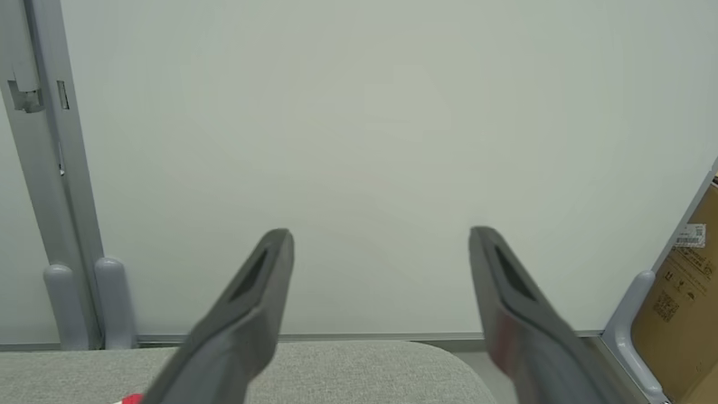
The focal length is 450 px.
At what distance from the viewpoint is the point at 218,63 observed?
0.523 metres

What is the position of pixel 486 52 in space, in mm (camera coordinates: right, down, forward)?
(160, -189, 561)

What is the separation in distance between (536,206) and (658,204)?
220 mm

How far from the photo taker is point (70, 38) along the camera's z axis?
48.5 cm

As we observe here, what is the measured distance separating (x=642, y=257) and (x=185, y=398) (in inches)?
35.21

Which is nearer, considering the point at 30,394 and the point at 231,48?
the point at 30,394

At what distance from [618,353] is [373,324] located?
1.610 ft

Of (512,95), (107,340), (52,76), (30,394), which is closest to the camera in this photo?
(30,394)

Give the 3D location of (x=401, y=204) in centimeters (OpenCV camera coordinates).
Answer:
(6.2, 0.4, 65.9)

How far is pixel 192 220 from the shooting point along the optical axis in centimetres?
62.1

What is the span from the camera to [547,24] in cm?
55.4

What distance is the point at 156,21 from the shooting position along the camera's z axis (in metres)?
0.492

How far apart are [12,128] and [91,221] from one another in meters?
0.149

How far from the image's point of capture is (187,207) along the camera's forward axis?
60.9 centimetres

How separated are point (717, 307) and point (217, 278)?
81.1cm

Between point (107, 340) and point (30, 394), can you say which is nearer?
point (30, 394)

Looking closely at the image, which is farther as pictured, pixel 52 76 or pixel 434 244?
pixel 434 244

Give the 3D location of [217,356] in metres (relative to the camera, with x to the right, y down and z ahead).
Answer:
(-0.023, 0.026, 0.074)

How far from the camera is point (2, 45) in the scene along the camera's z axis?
0.471m

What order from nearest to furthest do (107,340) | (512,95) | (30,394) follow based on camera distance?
(30,394) < (512,95) < (107,340)

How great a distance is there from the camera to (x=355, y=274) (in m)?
0.714

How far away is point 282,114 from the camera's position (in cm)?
56.4
